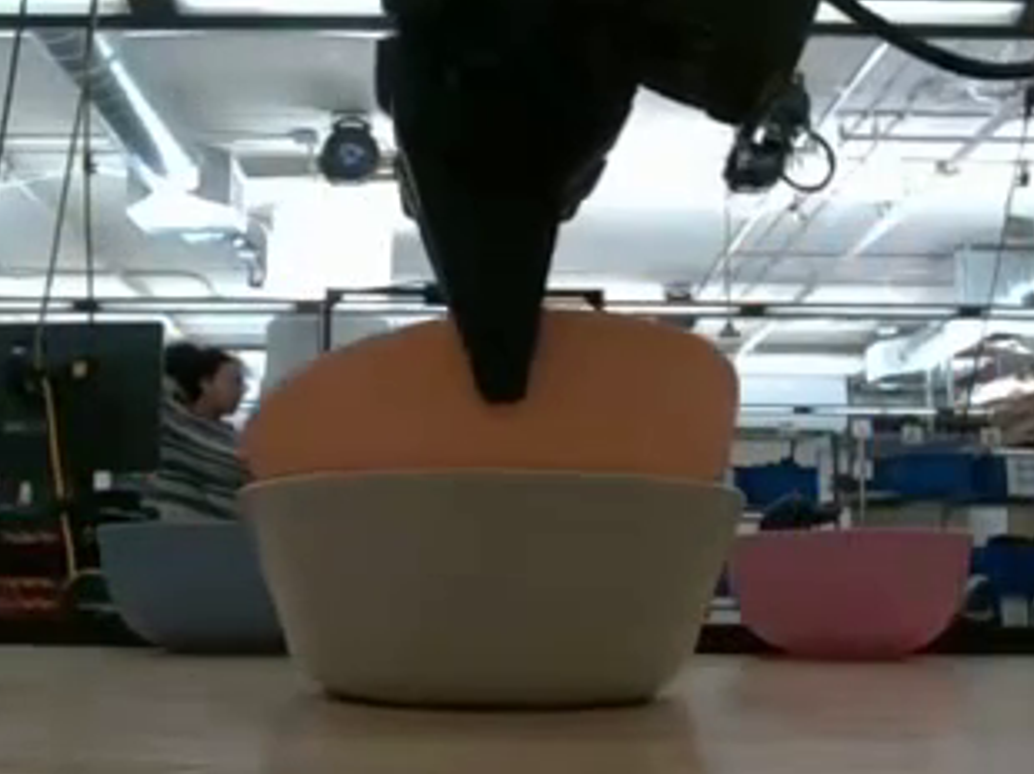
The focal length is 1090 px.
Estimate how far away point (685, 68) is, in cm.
30.9
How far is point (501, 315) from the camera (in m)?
0.28
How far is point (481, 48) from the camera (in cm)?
25.9
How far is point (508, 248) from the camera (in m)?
0.28
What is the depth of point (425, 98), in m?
0.26
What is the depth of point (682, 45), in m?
0.30
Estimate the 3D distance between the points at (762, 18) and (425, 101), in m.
0.09
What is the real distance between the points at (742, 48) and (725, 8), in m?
0.01
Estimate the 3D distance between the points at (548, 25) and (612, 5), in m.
0.02
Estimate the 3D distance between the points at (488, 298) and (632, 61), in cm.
9.1
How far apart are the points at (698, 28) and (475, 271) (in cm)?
8.7
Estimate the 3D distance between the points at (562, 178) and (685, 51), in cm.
6.0
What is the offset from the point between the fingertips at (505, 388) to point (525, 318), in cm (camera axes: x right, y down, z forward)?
0.5, -1.7, -1.0
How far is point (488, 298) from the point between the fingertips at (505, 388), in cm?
2.6
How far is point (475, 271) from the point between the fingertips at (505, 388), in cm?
3.3
